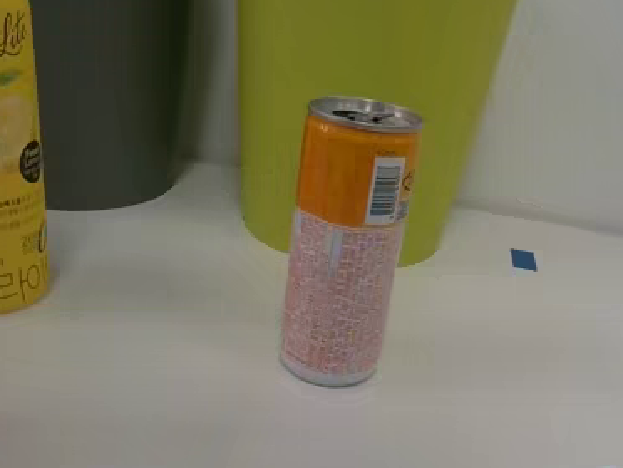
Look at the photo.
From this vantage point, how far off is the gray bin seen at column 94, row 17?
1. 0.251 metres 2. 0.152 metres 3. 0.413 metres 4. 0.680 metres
3. 0.413 metres
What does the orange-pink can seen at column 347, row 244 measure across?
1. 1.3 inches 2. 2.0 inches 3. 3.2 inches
2. 2.0 inches
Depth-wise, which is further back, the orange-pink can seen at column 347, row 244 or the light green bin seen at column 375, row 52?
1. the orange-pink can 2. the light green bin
2. the light green bin
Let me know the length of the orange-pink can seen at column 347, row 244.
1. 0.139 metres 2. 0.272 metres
1. 0.139 metres
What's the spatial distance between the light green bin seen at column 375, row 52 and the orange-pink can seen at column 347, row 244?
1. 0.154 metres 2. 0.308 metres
1. 0.154 metres
